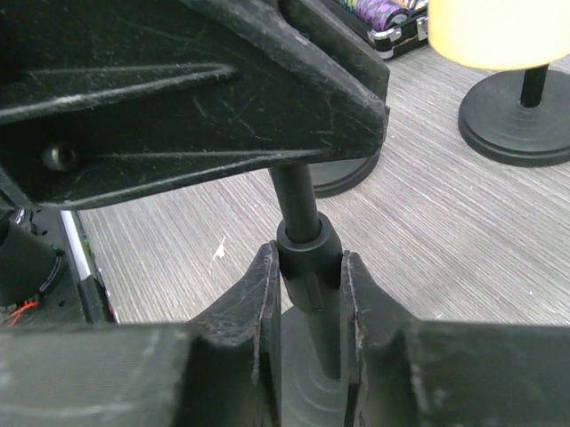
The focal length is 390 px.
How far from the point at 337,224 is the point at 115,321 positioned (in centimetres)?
20.1

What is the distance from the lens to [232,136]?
0.089m

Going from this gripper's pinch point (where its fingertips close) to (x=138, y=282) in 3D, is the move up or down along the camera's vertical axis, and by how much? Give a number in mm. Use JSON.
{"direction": "down", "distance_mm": 42}

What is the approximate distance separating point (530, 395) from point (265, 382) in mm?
70

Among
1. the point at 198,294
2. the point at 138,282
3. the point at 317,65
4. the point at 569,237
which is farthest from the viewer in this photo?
the point at 138,282

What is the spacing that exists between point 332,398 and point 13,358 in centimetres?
21.0

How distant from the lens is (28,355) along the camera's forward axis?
34 millimetres

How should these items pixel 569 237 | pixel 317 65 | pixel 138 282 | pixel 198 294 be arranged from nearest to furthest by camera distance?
pixel 317 65
pixel 569 237
pixel 198 294
pixel 138 282

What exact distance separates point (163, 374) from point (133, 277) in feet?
1.102

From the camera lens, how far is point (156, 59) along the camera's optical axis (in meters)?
0.077

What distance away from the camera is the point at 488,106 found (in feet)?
1.050

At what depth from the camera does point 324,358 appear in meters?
0.181

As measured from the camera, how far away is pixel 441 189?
307 millimetres

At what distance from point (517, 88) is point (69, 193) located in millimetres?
359

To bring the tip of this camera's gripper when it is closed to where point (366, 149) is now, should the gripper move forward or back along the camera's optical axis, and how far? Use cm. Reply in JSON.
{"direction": "back", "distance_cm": 6.1}

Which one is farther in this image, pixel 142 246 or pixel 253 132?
pixel 142 246

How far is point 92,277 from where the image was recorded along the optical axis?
14.12 inches

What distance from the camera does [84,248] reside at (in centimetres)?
38.5

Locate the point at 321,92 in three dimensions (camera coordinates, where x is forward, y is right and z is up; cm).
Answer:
(7.8, 0.8, 2.5)

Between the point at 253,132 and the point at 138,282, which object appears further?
the point at 138,282

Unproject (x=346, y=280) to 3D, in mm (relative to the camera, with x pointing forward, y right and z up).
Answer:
(114, 19, -20)

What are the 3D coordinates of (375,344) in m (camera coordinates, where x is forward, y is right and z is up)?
(0.060, 0.014, -0.021)

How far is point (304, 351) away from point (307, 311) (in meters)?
0.107

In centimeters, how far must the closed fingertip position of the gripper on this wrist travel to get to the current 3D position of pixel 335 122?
7.6

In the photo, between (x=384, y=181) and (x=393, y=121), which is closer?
(x=384, y=181)

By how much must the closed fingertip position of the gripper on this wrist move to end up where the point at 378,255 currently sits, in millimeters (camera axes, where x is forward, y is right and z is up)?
(140, 60, -15)

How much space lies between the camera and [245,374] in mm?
68
